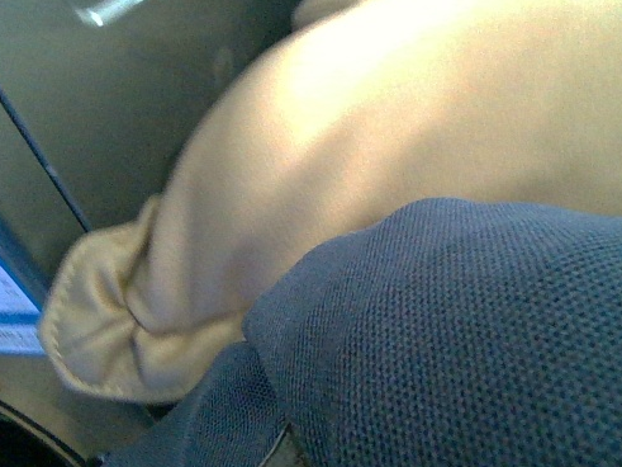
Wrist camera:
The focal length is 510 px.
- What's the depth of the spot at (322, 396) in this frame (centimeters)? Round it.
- 7 centimeters.
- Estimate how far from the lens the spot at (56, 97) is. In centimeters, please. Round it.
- 20 centimeters.
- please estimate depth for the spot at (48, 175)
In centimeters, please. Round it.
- 20 centimeters.
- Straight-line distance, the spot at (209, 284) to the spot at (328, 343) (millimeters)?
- 138 millimeters.
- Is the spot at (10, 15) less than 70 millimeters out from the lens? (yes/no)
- No.
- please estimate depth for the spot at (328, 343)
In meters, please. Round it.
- 0.07 meters.
